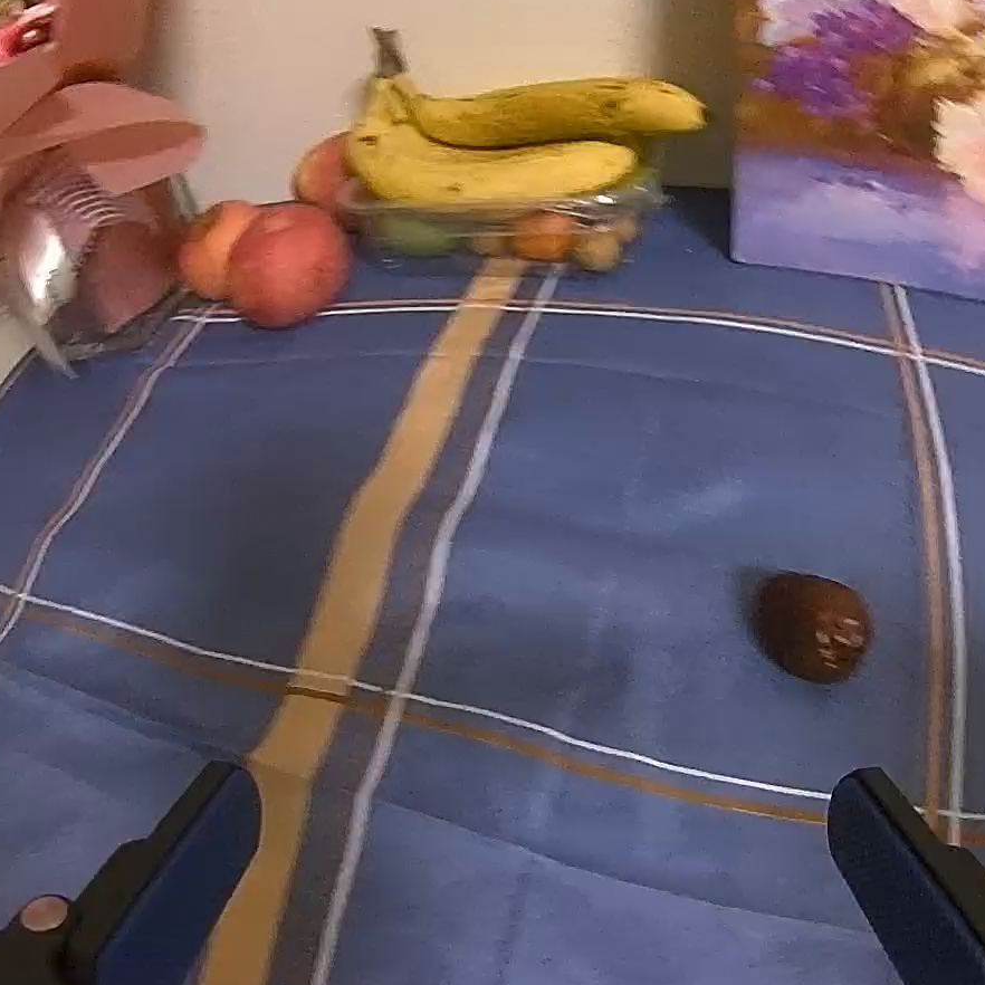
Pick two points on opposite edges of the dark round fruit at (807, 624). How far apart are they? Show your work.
True size ≈ 3.4 cm
Endpoints: (796, 677), (818, 575)
Size in the image = √((818 - 796)² + (677 - 575)²) = 104 px
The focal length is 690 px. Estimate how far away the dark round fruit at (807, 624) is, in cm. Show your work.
Distance from the camera = focal length × true size / size in the image = 690 × 3.4 / 104 = 22.6 cm
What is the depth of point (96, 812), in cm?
21.9
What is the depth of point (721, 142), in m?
0.381
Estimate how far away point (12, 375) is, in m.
0.419
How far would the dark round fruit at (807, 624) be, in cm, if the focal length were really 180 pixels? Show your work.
Distance from the camera = focal length × true size / size in the image = 180 × 3.4 / 104 = 5.9 cm
